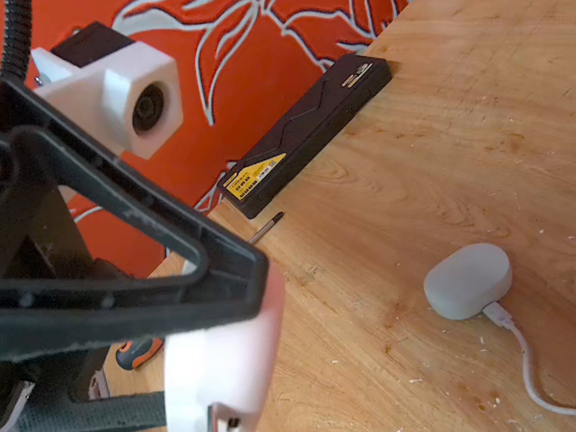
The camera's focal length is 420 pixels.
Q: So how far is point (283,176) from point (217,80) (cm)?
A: Approx. 17.2 cm
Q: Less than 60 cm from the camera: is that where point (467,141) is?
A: Yep
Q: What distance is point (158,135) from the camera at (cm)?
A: Approx. 17.5 cm
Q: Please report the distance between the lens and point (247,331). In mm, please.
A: Approx. 96 mm
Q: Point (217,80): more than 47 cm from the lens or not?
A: Yep
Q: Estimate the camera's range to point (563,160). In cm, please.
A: Approx. 39.4 cm
